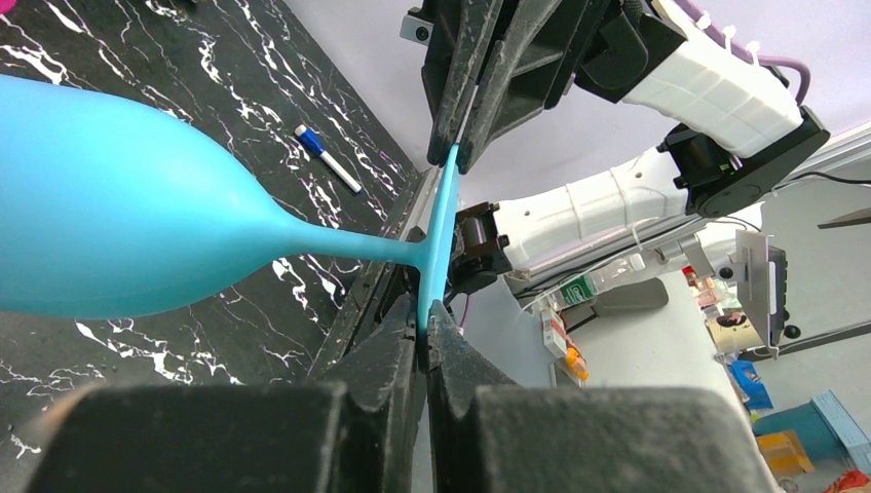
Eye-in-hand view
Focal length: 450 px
The blue marker is located 17.1 inches from the end effector's fingertips.
